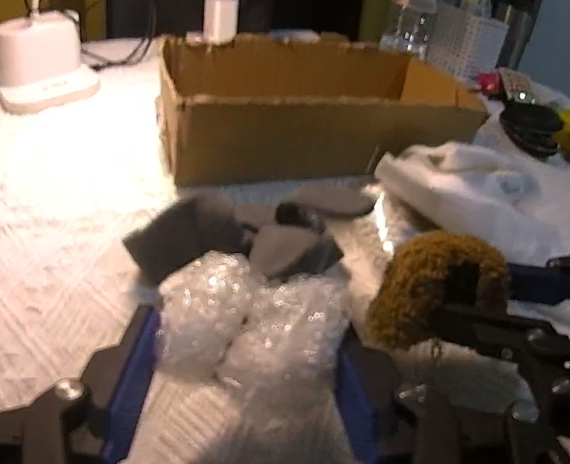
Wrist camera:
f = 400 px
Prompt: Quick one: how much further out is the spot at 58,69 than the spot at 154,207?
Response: 9.3 cm.

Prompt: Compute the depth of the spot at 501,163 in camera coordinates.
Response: 25.4 cm.

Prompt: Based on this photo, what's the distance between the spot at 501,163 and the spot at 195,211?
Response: 22.1 cm.

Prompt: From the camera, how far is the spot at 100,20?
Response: 51.2 cm.

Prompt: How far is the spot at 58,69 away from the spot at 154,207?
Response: 23.0 cm.

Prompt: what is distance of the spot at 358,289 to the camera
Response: 21.8 cm.

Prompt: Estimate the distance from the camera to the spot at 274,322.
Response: 10.5 cm.

